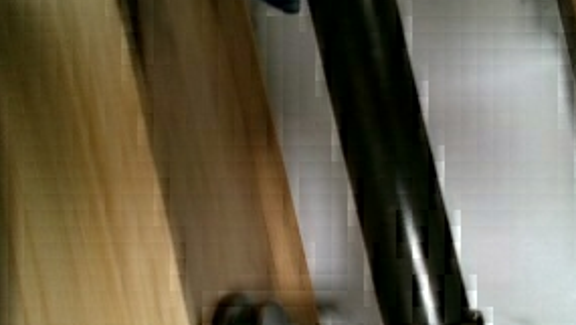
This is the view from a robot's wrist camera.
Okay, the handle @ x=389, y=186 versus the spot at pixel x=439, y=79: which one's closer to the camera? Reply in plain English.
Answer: Looking at the handle @ x=389, y=186 and the spot at pixel x=439, y=79, what sits nearer the lens is the handle @ x=389, y=186.
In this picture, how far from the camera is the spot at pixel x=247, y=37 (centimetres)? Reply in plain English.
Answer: Seen from the camera, the spot at pixel x=247, y=37 lies at a depth of 23.0cm.
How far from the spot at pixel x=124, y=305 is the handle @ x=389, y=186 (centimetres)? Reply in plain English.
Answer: The distance from the handle @ x=389, y=186 to the spot at pixel x=124, y=305 is 6.4cm.
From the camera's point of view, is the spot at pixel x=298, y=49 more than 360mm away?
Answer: No.
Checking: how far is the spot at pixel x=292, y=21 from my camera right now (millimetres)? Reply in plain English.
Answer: The spot at pixel x=292, y=21 lies at roughly 238mm from the camera.
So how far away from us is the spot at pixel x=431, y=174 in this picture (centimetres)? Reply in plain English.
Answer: Looking through the camera, the spot at pixel x=431, y=174 is about 14.5cm away.
